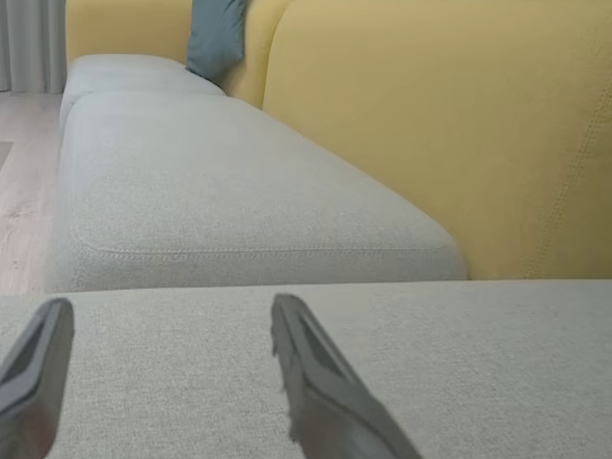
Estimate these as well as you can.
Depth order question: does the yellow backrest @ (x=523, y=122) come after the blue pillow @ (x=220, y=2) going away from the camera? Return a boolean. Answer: False
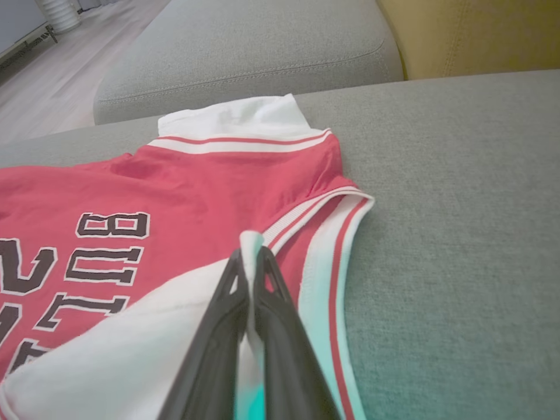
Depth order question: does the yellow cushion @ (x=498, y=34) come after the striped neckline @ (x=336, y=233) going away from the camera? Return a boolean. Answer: True
